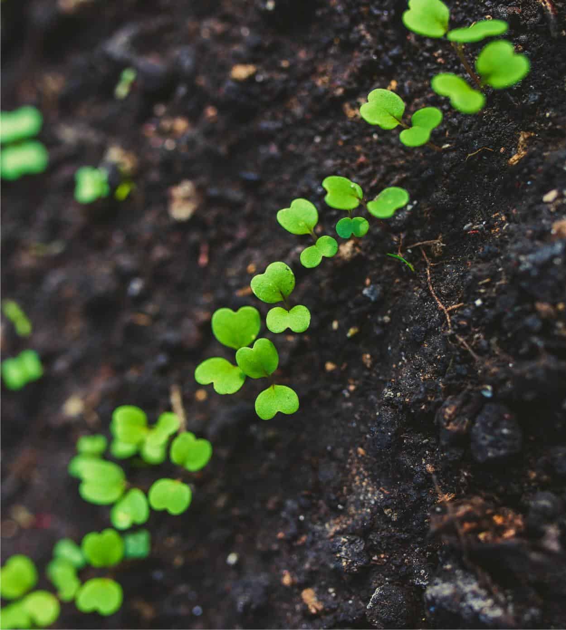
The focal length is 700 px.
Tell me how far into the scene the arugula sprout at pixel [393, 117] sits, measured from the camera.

8.5 inches

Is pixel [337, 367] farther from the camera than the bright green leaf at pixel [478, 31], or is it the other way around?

pixel [337, 367]

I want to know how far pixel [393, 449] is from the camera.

8.7 inches

